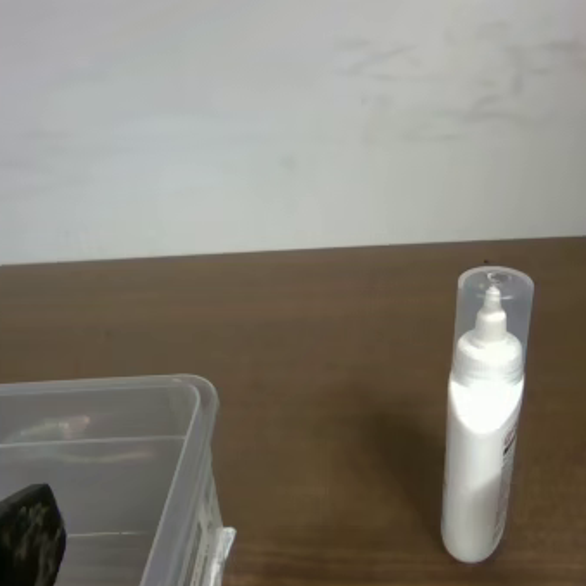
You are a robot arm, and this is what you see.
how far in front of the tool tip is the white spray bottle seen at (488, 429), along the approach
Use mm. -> Around 112 millimeters
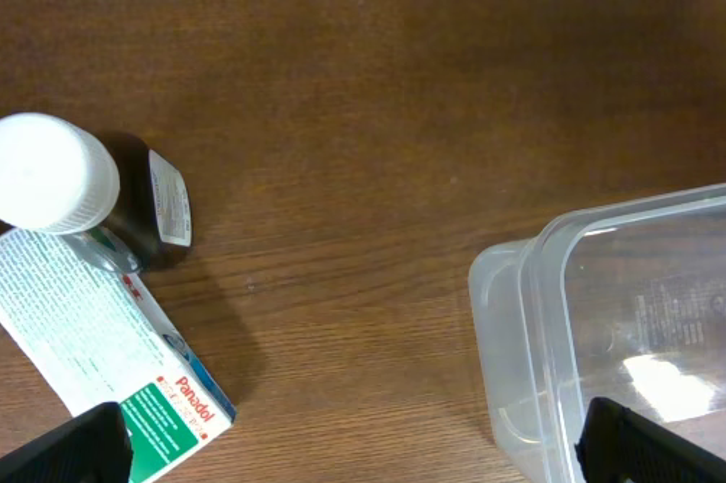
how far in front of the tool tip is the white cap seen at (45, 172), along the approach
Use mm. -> Around 45 millimeters
